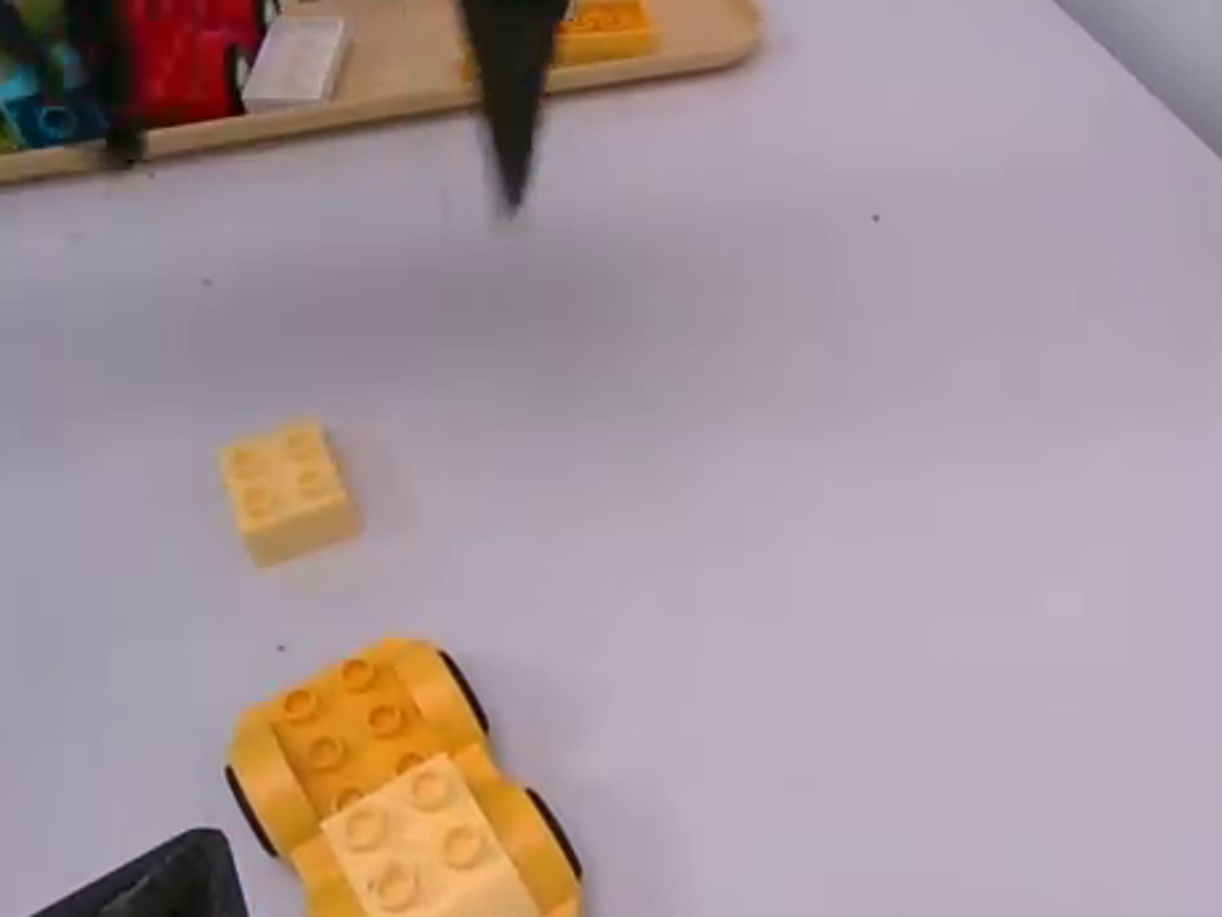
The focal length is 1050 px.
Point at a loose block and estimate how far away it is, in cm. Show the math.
Pixel: (290, 493)
Opposite edges: (232, 510), (342, 473)
Size in pixels = sqrt((342 - 232)^2 + (510 - 473)^2) = 116 px
Real size ≈ 3.3 cm
Depth = focal length * real size / size in pixels = 1050 * 3.3 / 116 = 29.9 cm
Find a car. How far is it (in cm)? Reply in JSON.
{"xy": [405, 838], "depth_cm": 23.3}
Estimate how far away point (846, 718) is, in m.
0.302
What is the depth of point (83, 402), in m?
0.351
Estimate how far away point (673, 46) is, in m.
0.504
